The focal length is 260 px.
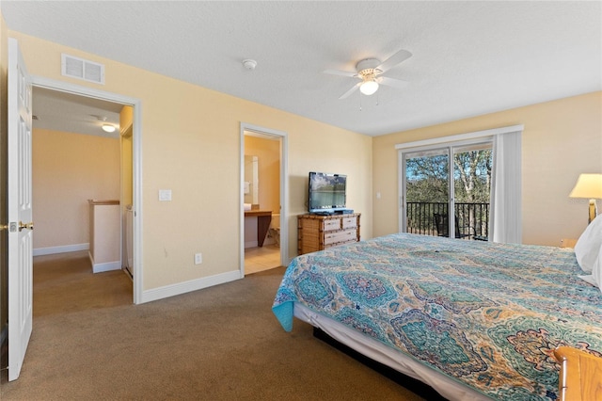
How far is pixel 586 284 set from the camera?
57.2 inches

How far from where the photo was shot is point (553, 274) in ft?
5.42

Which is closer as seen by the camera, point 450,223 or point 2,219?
point 2,219

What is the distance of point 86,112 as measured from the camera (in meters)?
3.97

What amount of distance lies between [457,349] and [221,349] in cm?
157

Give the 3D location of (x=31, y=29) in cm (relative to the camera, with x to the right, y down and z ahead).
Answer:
(-216, -137, 210)

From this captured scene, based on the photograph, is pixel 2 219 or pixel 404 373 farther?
pixel 2 219

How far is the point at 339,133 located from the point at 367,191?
145cm

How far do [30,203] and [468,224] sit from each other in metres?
5.86

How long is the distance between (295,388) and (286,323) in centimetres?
54

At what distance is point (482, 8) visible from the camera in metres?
1.82

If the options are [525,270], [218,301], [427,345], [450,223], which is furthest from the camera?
[450,223]

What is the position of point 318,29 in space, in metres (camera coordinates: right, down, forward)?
(0.14, -1.34, 2.05)

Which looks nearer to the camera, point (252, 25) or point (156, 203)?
point (252, 25)

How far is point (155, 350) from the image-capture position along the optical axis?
1935 millimetres

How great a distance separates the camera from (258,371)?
5.61 feet

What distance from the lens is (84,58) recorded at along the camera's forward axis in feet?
7.98

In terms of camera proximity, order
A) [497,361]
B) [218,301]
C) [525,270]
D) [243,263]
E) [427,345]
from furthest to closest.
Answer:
[243,263]
[218,301]
[525,270]
[427,345]
[497,361]

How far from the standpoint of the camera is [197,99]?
10.4ft

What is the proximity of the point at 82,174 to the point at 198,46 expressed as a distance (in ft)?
16.1

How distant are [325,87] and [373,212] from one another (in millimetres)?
3358

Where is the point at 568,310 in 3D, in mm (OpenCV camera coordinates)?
(1186, 486, 1160)

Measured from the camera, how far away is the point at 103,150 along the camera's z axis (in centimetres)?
569
